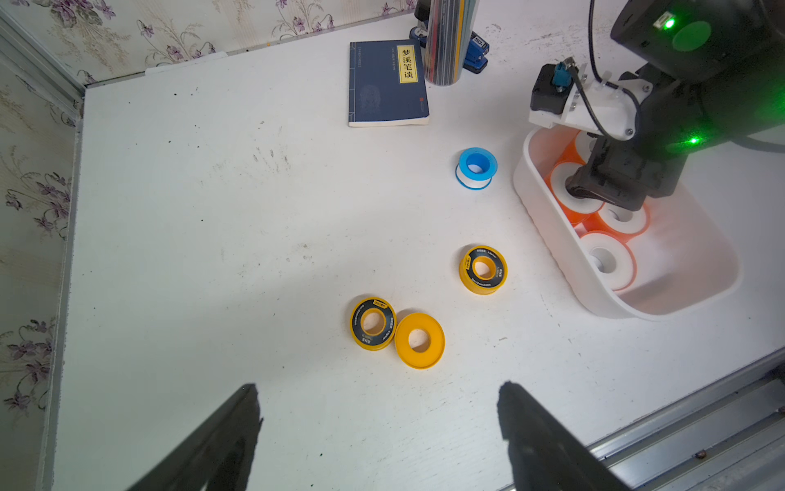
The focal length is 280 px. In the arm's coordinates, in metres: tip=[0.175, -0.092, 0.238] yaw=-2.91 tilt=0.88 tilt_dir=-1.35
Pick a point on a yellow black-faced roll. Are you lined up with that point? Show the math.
Yellow black-faced roll: pixel (372, 322)
Going straight down, the gripper lands at: (385, 380)
Offset right in the picture ≈ -0.015 m
Offset up in the picture ≈ 0.058 m
Picture right, in the arm's axes = (cos(yaw), sin(yaw)) = (cos(-2.91), sin(-2.91)) = (-0.973, -0.230)
Picture up, in the arm's axes = (-sin(yaw), cos(yaw)) = (0.230, -0.973)
Move = offset right · picture right + offset up · picture up = -0.015 · (-0.973, -0.230) + 0.058 · (0.230, -0.973) = (0.028, -0.053) m
Goal = tip + move = (0.175, -0.092) + (0.028, -0.053) = (0.203, -0.145) m
Length of the move = √(0.028² + (-0.053)²) = 0.060 m
Lined up (within 0.02 m)? 0.060 ≥ 0.02, so no
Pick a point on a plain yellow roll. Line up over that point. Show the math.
Plain yellow roll: pixel (419, 339)
Going straight down, the gripper lands at: (385, 380)
Offset right in the picture ≈ 0.040 m
Offset up in the picture ≈ 0.040 m
Picture right, in the arm's axes = (cos(yaw), sin(yaw)) = (cos(-2.91), sin(-2.91)) = (-0.973, -0.230)
Picture up, in the arm's axes = (-sin(yaw), cos(yaw)) = (0.230, -0.973)
Move = offset right · picture right + offset up · picture up = 0.040 · (-0.973, -0.230) + 0.040 · (0.230, -0.973) = (-0.030, -0.048) m
Goal = tip + move = (0.175, -0.092) + (-0.030, -0.048) = (0.145, -0.140) m
Length of the move = √((-0.030)² + (-0.048)²) = 0.057 m
Lined up before the move (within 0.02 m)? 0.057 ≥ 0.02, so no
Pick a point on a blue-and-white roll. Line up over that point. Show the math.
Blue-and-white roll: pixel (476, 166)
Going straight down, the gripper lands at: (385, 380)
Offset right in the picture ≈ 0.136 m
Offset up in the picture ≈ 0.271 m
Picture right, in the arm's axes = (cos(yaw), sin(yaw)) = (cos(-2.91), sin(-2.91)) = (-0.973, -0.230)
Picture up, in the arm's axes = (-sin(yaw), cos(yaw)) = (0.230, -0.973)
Move = offset right · picture right + offset up · picture up = 0.136 · (-0.973, -0.230) + 0.271 · (0.230, -0.973) = (-0.070, -0.295) m
Goal = tip + move = (0.175, -0.092) + (-0.070, -0.295) = (0.105, -0.387) m
Length of the move = √((-0.070)² + (-0.295)²) = 0.303 m
Lined up before the move (within 0.02 m)? 0.303 ≥ 0.02, so no
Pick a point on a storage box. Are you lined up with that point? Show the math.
Storage box: pixel (548, 242)
Going straight down, the gripper lands at: (385, 380)
Offset right in the picture ≈ 0.210 m
Offset up in the picture ≈ 0.150 m
Picture right, in the arm's axes = (cos(yaw), sin(yaw)) = (cos(-2.91), sin(-2.91)) = (-0.973, -0.230)
Picture up, in the arm's axes = (-sin(yaw), cos(yaw)) = (0.230, -0.973)
Move = offset right · picture right + offset up · picture up = 0.210 · (-0.973, -0.230) + 0.150 · (0.230, -0.973) = (-0.170, -0.194) m
Goal = tip + move = (0.175, -0.092) + (-0.170, -0.194) = (0.005, -0.286) m
Length of the move = √((-0.170)² + (-0.194)²) = 0.258 m
Lined up (within 0.02 m)? 0.258 ≥ 0.02, so no
